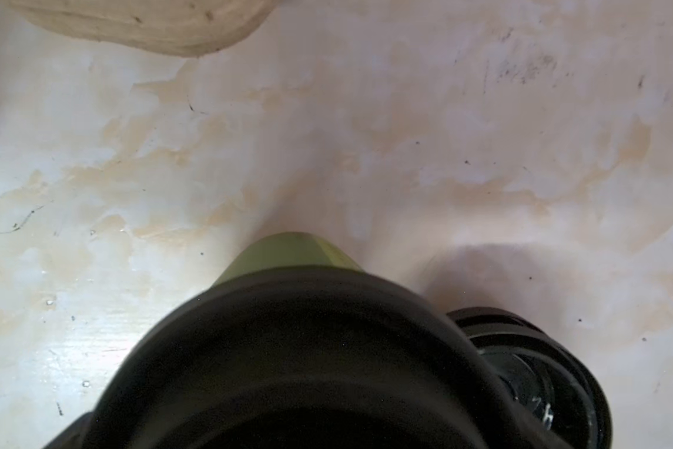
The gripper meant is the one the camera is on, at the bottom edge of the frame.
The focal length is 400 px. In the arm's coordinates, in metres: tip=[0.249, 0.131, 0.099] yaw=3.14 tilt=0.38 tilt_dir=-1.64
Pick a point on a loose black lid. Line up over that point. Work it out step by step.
Loose black lid: at (545, 392)
Going straight down, the gripper lands at: (290, 297)
Error right in the image ≈ 0.112 m
Error up in the image ≈ -0.036 m
Image right, in the arm's axes = (cos(yaw), sin(yaw)) = (cos(3.14), sin(3.14)) = (-1.000, 0.002)
Image up, in the arm's axes = (-sin(yaw), cos(yaw)) = (-0.002, -1.000)
Move = error right · image right + error up · image up = 0.112 · (-1.000, 0.002) + (-0.036) · (-0.002, -1.000) = (-0.112, 0.036) m
Goal = tip + move = (0.249, 0.131) + (-0.112, 0.036) = (0.137, 0.167) m
Length of the move = √((-0.112)² + 0.036²) = 0.118 m
Lined up already (within 0.02 m)? 0.118 ≥ 0.02, so no
